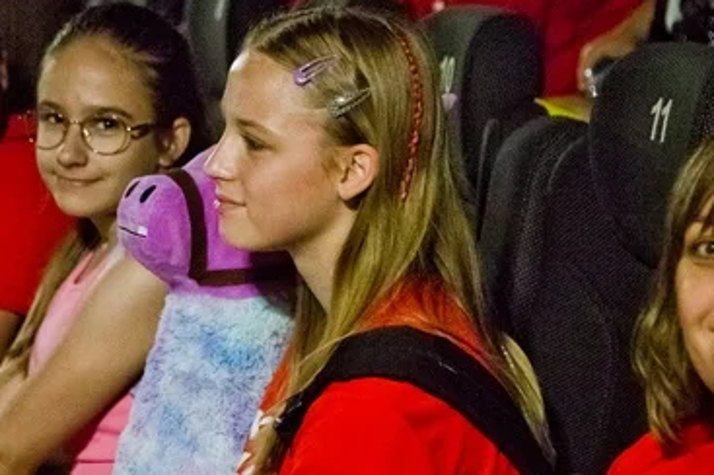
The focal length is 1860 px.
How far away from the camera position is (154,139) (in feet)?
6.86

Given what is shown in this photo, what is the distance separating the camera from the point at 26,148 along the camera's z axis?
246 centimetres

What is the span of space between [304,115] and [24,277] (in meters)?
0.86

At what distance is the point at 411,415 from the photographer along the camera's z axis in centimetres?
144

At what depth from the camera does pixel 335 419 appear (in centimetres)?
143

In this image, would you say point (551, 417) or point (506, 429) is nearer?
point (506, 429)

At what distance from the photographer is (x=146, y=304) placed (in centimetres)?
192

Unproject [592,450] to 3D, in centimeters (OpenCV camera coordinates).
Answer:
(23, 21, 185)

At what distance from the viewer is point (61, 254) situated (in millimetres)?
2188

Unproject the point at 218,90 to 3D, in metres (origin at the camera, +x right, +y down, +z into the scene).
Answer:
(-0.23, -0.24, 3.06)

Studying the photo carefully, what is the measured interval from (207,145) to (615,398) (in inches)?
23.7

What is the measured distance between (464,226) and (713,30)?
5.79ft

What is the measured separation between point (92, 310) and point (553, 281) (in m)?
0.48

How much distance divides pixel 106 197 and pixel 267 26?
48 cm

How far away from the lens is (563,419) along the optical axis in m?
1.86

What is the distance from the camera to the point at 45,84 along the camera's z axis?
2.11 meters

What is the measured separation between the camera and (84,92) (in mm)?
2070

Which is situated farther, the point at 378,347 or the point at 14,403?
the point at 14,403

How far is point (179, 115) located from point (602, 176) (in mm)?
538

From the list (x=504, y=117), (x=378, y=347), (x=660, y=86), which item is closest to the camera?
(x=378, y=347)

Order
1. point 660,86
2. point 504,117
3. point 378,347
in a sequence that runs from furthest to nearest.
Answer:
point 504,117
point 660,86
point 378,347

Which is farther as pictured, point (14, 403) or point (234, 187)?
point (14, 403)

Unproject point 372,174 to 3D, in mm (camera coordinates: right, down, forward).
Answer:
(13, -54, 1579)
